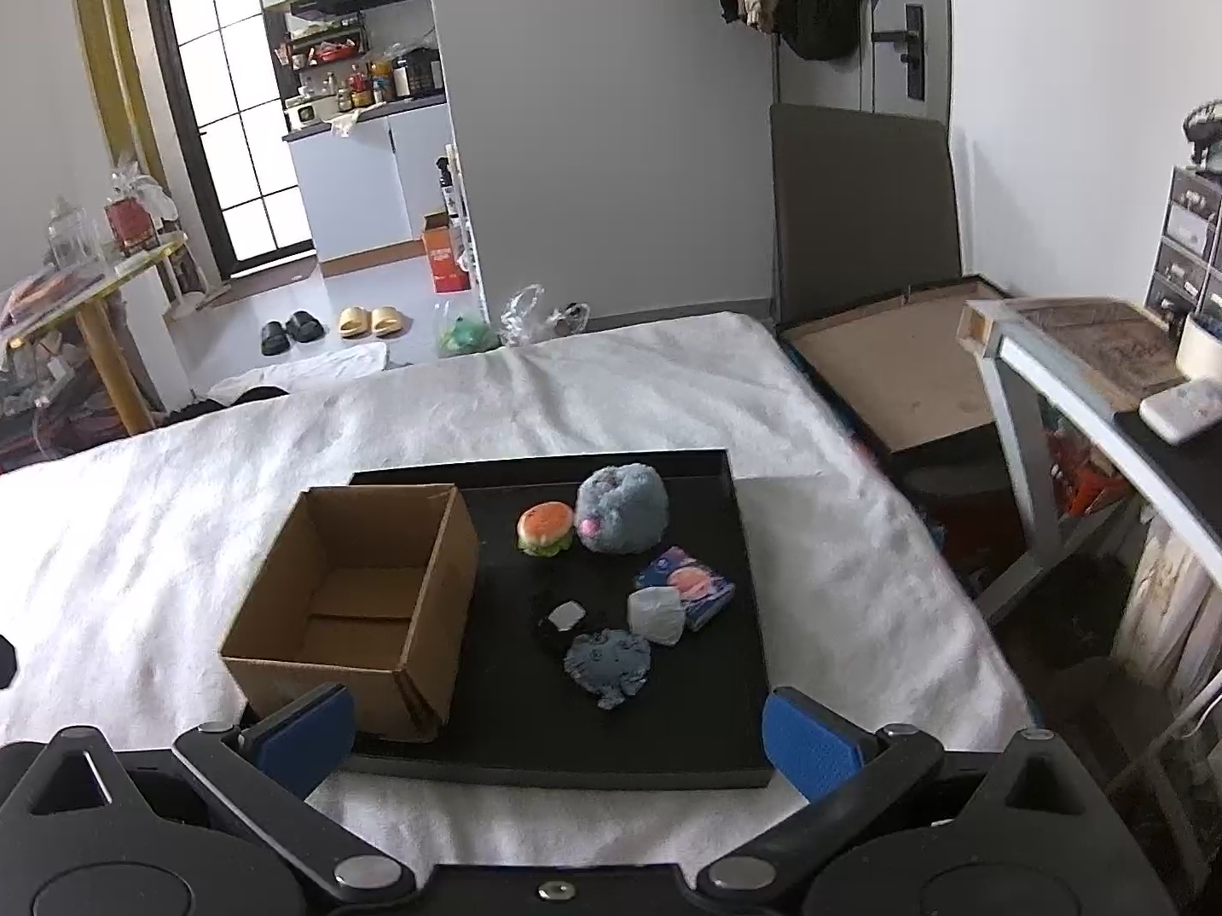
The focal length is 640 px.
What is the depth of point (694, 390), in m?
0.716
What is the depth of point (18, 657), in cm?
53.0
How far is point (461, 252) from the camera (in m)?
2.047
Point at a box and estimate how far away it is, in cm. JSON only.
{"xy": [361, 605], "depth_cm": 51.3}
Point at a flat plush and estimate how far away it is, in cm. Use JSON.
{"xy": [609, 661], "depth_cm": 44.2}
